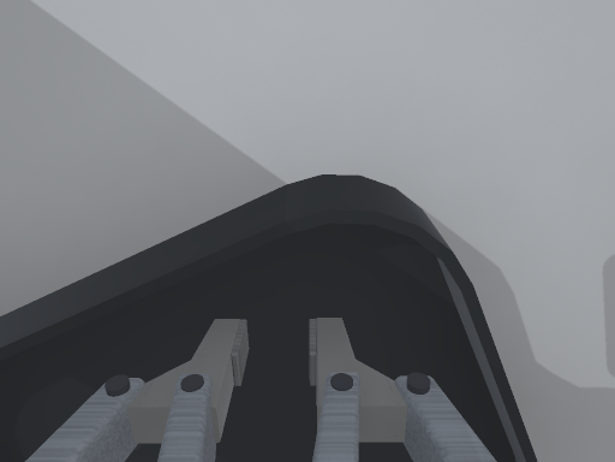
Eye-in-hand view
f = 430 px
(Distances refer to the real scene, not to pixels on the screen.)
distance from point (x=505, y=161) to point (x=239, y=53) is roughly 7.9 centimetres
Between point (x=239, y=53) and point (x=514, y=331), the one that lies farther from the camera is point (x=514, y=331).
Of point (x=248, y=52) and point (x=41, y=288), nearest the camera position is point (x=248, y=52).
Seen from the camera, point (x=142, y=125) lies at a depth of 11.6 centimetres.
